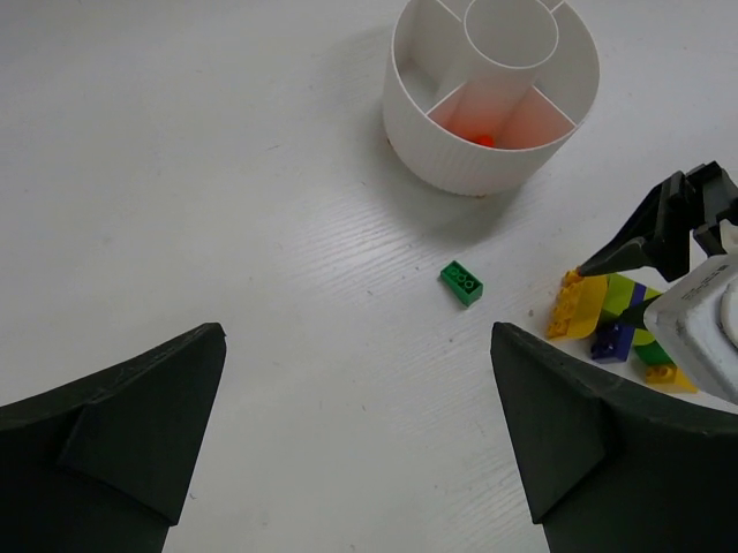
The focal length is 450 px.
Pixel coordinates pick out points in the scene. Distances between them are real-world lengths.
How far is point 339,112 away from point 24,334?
300mm

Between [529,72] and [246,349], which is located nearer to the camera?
[529,72]

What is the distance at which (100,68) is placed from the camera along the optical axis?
0.38 meters

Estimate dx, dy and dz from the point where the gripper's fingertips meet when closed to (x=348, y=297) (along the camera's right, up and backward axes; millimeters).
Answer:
(-13, 5, -204)

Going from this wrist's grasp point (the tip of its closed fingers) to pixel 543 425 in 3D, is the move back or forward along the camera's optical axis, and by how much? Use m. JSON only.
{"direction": "back", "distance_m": 0.044}

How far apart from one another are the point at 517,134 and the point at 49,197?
14.49 inches

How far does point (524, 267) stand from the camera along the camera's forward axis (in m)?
0.37

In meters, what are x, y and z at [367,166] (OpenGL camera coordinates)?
(-0.004, 0.099, -0.382)

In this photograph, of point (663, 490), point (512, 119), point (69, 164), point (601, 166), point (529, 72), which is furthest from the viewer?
point (601, 166)

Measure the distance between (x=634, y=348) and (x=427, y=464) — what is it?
0.632 ft

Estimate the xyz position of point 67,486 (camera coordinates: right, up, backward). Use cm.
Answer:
(-5.2, -3.4, -7.5)

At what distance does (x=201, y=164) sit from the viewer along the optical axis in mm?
370

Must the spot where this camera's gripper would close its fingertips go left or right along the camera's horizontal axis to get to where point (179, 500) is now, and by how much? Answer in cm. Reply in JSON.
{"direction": "left", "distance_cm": 4.5}

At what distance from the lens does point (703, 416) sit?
7.0cm

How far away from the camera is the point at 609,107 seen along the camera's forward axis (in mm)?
418

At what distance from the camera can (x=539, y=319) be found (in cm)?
36.3

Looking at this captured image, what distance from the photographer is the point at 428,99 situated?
0.40 metres

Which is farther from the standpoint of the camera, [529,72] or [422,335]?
[422,335]

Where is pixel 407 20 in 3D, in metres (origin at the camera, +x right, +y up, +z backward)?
(0.025, 0.190, -0.324)

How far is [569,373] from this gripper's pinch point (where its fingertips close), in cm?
7.2

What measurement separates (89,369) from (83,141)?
0.19 m

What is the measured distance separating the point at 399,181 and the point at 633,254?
0.20 meters

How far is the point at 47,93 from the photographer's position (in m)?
0.37

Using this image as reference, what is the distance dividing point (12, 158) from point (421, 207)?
0.33 meters

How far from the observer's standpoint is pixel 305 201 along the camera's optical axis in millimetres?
370

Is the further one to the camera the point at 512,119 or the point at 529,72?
the point at 512,119

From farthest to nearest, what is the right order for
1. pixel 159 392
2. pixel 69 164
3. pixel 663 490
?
pixel 69 164, pixel 159 392, pixel 663 490
